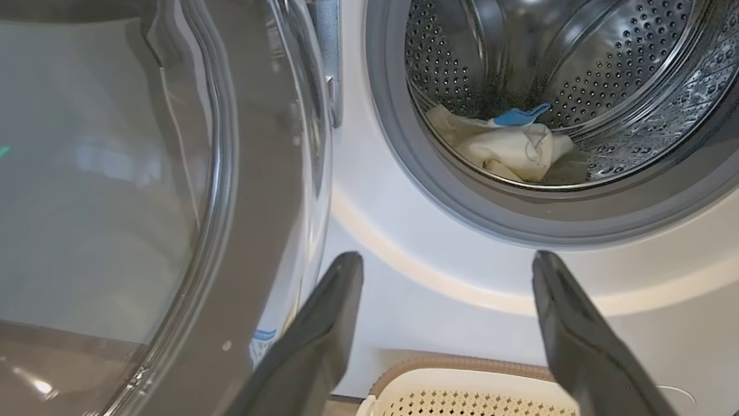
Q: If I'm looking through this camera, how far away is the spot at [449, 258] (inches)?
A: 16.7
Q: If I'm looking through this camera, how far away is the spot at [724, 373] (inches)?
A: 16.6
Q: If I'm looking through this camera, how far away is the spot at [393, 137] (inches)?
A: 14.3
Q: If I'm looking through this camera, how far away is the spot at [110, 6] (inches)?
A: 13.6
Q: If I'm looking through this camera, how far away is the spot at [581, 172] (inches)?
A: 18.7
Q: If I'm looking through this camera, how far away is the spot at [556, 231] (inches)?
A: 15.2
